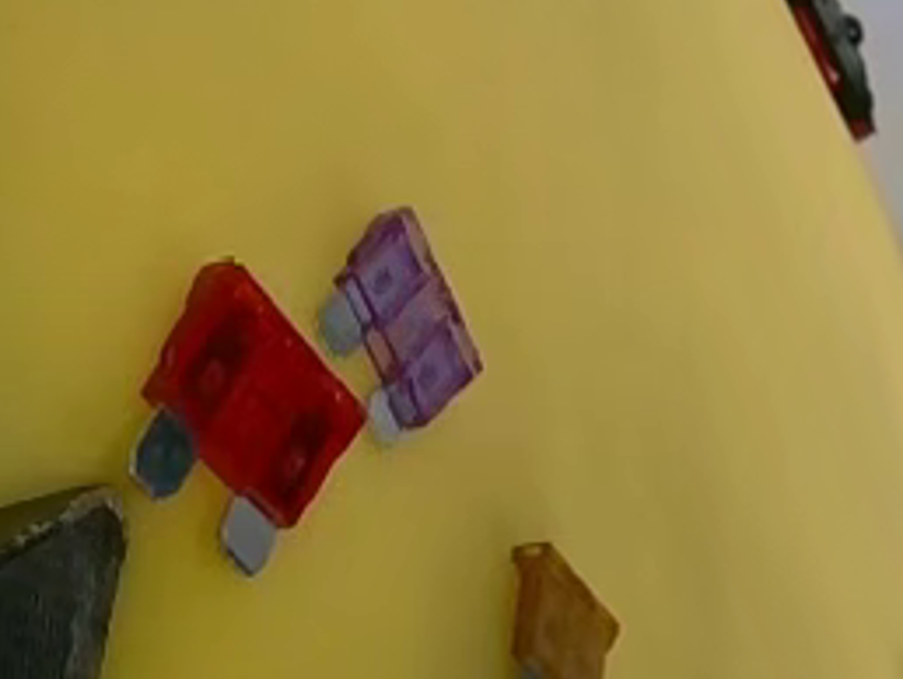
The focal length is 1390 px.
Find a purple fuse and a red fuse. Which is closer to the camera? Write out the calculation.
Purple fuse: at (393, 306), depth ≈ 13.9 cm
Red fuse: at (243, 393), depth ≈ 11.5 cm
Compare the depths: 11.5 < 13.9
Answer: red fuse
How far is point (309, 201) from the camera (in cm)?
13.9
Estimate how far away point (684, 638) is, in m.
0.200
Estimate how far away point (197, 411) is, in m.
0.111
